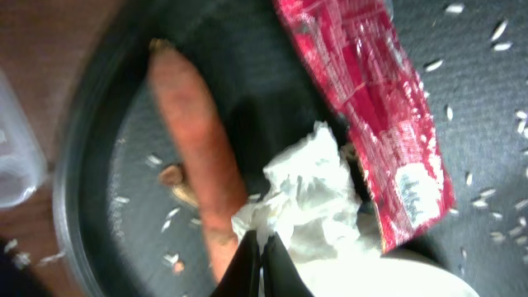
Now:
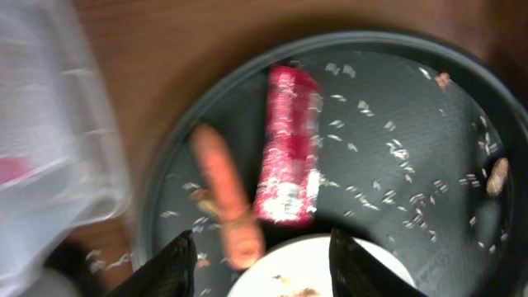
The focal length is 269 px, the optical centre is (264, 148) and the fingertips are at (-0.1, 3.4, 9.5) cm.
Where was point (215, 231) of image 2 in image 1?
[199, 228]
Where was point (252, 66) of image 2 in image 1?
out of view
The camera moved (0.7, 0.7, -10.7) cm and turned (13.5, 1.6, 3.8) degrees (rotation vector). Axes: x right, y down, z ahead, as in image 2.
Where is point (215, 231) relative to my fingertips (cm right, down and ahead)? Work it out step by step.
Same point in image 1: (199, 228)
Lens distortion: small
Without the rotation = (199, 228) rotated by (-13.5, -1.6, -3.8) degrees = (192, 310)
Parallax in y = 310 - 231 = 79 px
Pixels from centre = 310 - 148 = 162 px
Depth = (focal length × move down - pixels from centre × move ahead) / parallax = (269 × 0.7 - 162 × (-10.7)) / 79 = (188.3 - (-1733.4)) / 79 = 1921.7 / 79 = 24.3 cm
Right of the camera = (x - centre x) × depth / focal length = (215 - 264) × 24.3 / 269 = -4.4 cm
Down from the camera = (y - centre y) × depth / focal length = (231 - 148) × 24.3 / 269 = 7.5 cm
Offset = (right, down, depth) - fingertips = (-4.4, 7.5, 24.3) - (-0.1, 3.4, 9.5) = (-4.3, 4.1, 14.8) cm
Would closing now pinch that exact spot? no
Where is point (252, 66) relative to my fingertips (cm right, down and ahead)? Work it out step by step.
Same point in image 1: out of view, so can't triangulate
Depth ≈ 19.3 cm
Right of the camera = (x - centre x) × depth / focal length = (252 - 264) × 19.3 / 269 = -0.9 cm
Down from the camera = (y - centre y) × depth / focal length = (66 - 148) × 19.3 / 269 = -5.9 cm
Offset = (right, down, depth) - fingertips = (-0.9, -5.9, 19.3) - (-0.1, 3.4, 9.5) = (-0.8, -9.3, 9.8) cm
Would closing now pinch that exact spot? no
